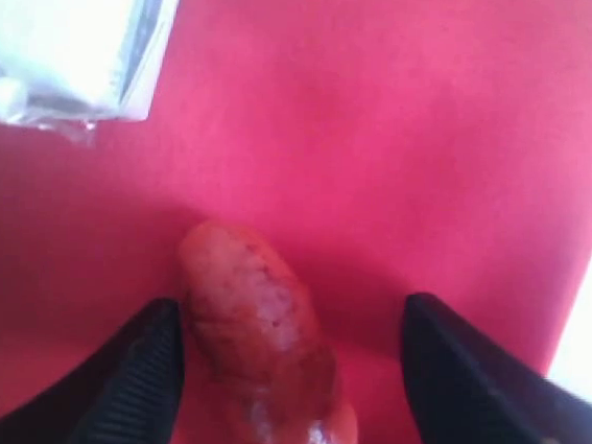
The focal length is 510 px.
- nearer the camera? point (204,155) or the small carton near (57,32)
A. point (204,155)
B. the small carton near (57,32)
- B. the small carton near (57,32)
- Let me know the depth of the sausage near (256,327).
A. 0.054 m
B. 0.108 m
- B. 0.108 m
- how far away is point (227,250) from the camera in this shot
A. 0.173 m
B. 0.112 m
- B. 0.112 m
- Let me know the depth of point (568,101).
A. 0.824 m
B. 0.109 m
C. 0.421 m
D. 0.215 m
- B. 0.109 m
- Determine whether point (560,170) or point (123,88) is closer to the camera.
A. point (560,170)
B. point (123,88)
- B. point (123,88)
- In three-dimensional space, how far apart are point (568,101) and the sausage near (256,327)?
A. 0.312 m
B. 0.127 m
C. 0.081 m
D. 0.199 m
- C. 0.081 m
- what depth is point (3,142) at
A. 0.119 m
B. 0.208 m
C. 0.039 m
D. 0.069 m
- A. 0.119 m
